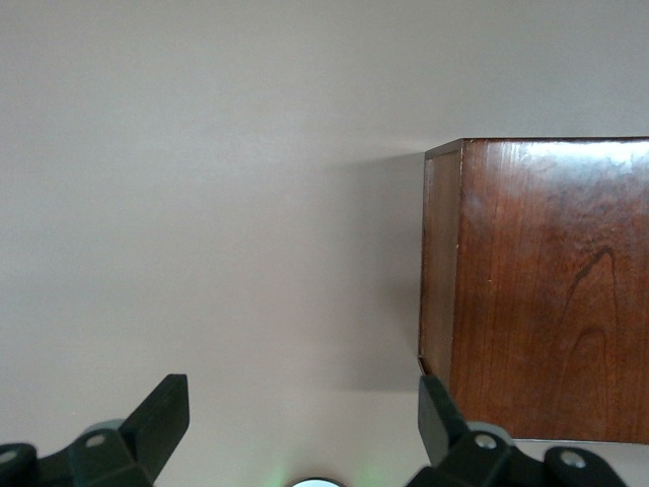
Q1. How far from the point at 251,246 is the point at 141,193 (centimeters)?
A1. 20.2 cm

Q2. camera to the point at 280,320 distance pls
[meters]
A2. 0.668 m

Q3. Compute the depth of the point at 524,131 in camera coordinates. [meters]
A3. 0.597 m

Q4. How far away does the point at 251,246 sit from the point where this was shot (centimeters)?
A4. 65.0 cm

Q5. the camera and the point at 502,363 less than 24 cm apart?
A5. Nope

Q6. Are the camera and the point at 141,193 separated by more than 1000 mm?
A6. Nope

